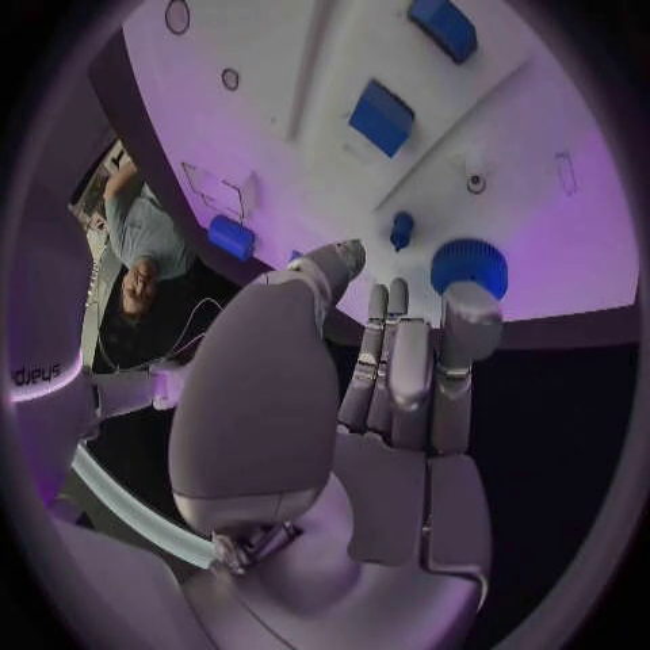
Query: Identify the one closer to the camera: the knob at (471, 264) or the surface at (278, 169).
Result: The knob at (471, 264)
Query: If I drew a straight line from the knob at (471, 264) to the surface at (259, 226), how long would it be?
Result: Approx. 21 centimetres
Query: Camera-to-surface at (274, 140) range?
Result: Approx. 9 centimetres
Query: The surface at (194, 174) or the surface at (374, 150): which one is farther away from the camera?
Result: The surface at (194, 174)
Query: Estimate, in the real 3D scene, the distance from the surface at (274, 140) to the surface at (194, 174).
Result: Approx. 9 centimetres
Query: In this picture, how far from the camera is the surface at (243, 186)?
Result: Approx. 12 centimetres
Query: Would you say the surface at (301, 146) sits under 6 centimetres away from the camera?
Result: No
